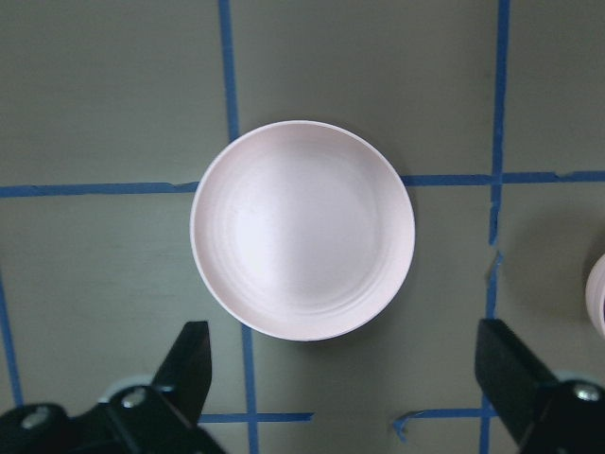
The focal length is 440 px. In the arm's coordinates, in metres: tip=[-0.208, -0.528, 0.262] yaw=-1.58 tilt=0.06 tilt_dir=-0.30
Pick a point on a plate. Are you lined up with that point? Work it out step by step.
Plate: pixel (301, 227)
Spot straight below the gripper: (324, 227)
Error right in the picture ≈ -0.021 m
Error up in the picture ≈ 0.000 m
Picture right, in the arm's axes = (cos(yaw), sin(yaw)) = (cos(-1.58), sin(-1.58)) = (-0.009, -1.000)
Picture up, in the arm's axes = (-sin(yaw), cos(yaw)) = (1.000, -0.009)
Move = error right * picture right + error up * picture up = -0.021 * (-0.009, -1.000) + 0.000 * (1.000, -0.009) = (0.000, 0.021) m
Target = tip + move = (-0.208, -0.528) + (0.000, 0.021) = (-0.208, -0.507) m
Distance to move = sqrt(0.000^2 + 0.021^2) = 0.021 m
Lined up (within 0.02 m)? 0.021 >= 0.02, so no
